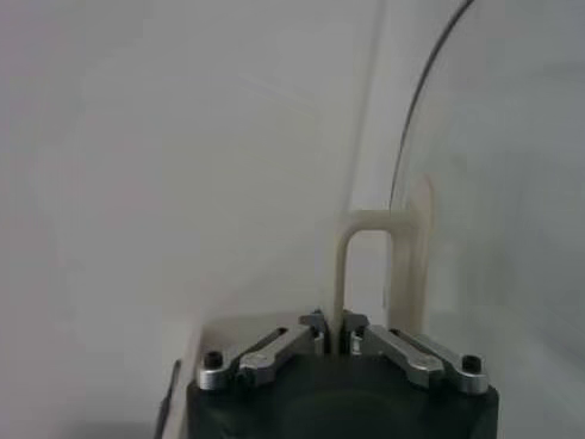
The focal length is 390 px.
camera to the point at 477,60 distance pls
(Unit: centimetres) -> It's about 26.8 centimetres away.
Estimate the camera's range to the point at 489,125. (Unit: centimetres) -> I'd say 24.4 centimetres.
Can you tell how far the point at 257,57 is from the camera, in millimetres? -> Its depth is about 496 millimetres.
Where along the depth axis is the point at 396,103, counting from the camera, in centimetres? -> Depth: 42.3 centimetres.
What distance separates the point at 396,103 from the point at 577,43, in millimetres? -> Looks like 247 millimetres.
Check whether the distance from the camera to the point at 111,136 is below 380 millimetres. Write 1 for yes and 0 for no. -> 0
